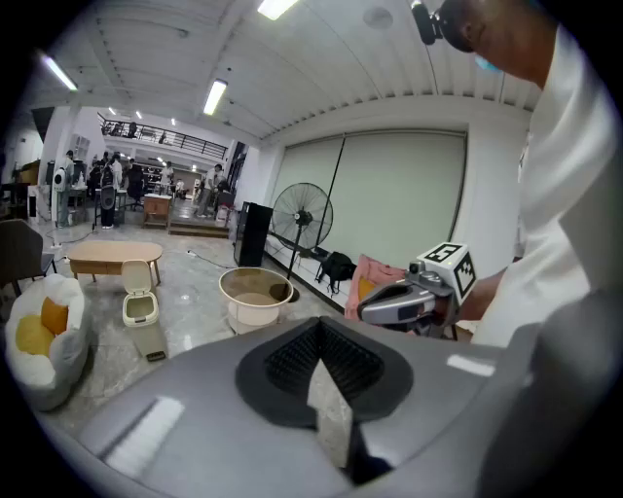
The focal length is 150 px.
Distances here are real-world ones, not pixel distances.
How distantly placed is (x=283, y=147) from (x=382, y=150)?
244.0 centimetres

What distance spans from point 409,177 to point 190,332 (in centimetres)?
271.2

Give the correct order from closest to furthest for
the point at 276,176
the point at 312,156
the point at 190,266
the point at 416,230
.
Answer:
the point at 416,230
the point at 190,266
the point at 312,156
the point at 276,176

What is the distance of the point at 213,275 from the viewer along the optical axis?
174.1cm

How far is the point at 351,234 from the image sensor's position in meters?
2.00

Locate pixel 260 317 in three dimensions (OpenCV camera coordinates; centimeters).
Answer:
(-40.5, 52.2, 98.2)

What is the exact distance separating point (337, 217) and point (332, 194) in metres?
0.41

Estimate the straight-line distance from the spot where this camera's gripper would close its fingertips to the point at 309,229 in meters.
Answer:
1.60

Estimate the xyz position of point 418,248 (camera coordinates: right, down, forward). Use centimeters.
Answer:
(116.1, 1.5, 145.3)

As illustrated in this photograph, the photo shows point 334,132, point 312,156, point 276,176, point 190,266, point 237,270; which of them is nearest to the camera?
point 237,270

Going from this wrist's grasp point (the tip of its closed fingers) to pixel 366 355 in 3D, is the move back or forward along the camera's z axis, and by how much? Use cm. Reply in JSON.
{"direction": "back", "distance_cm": 5.0}

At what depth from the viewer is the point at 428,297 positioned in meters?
0.16

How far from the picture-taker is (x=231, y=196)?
3968 mm

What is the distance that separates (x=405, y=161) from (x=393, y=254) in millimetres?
1189

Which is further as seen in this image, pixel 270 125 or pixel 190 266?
pixel 270 125

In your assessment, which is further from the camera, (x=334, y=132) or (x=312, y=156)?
(x=312, y=156)

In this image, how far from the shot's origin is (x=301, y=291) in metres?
2.10

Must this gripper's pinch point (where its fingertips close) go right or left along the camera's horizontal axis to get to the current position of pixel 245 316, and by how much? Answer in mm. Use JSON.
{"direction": "left", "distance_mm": 511}

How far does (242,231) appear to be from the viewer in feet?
7.10

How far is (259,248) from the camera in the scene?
7.770 feet

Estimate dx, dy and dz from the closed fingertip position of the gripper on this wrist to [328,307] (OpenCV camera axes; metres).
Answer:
(0.171, 0.767, 1.770)

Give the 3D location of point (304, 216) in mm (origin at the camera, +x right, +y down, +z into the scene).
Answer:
(-125, -350, 1628)

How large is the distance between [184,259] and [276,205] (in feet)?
5.66

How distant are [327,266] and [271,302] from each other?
2.975 ft

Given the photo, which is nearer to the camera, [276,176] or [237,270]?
[237,270]

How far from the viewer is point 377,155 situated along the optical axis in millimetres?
1757

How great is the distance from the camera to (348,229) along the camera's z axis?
2051 mm
